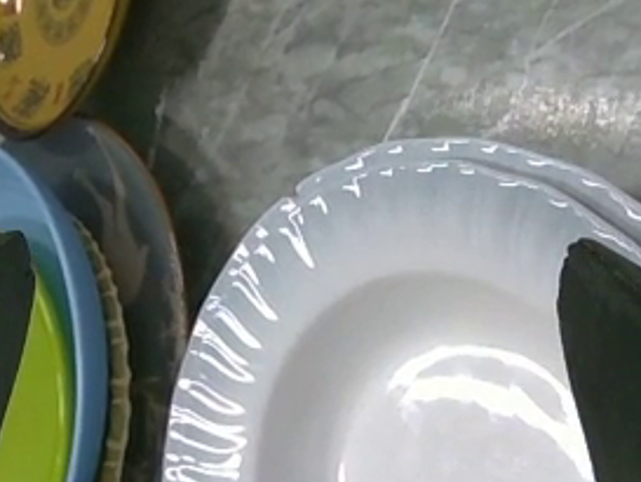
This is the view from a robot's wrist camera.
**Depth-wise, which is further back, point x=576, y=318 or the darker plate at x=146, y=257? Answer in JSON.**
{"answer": "darker plate at x=146, y=257"}

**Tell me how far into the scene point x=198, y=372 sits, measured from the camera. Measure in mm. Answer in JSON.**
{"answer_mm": 299}

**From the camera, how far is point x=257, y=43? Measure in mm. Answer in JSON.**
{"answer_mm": 362}

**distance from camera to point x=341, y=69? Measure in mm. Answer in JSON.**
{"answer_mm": 328}

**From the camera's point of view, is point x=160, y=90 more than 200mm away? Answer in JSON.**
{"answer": true}

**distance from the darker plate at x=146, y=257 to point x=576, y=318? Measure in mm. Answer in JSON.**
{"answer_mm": 261}

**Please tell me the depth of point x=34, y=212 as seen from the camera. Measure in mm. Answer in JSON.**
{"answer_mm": 392}

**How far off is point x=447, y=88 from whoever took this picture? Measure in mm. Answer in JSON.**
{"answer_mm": 295}

